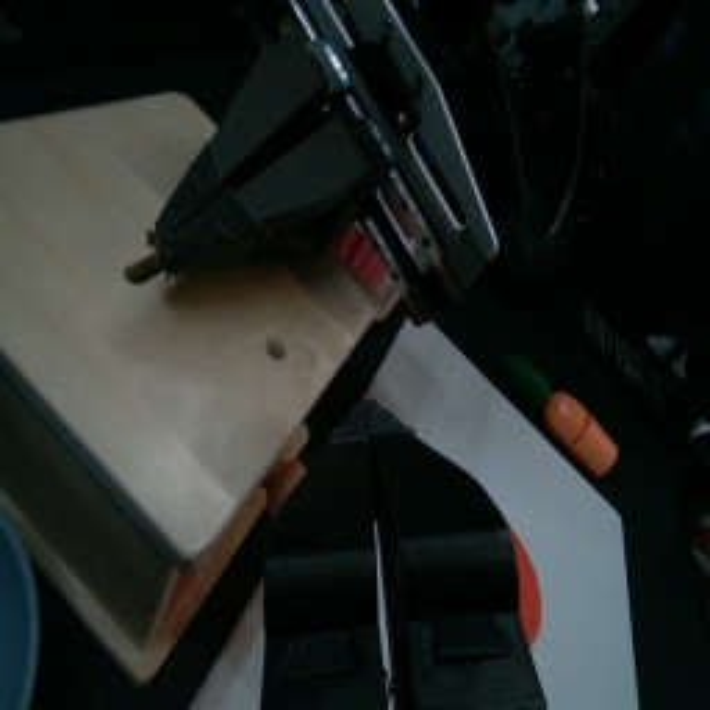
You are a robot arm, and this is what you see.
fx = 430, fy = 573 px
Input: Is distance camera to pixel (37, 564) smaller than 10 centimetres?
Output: Nope.
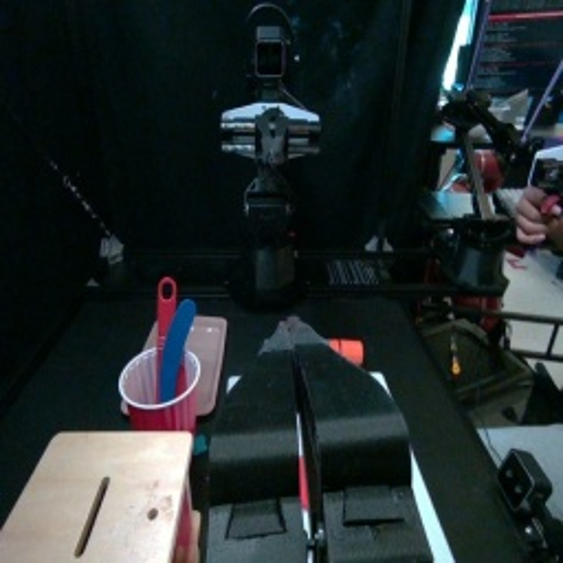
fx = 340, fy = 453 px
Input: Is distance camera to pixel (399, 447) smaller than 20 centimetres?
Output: Yep.
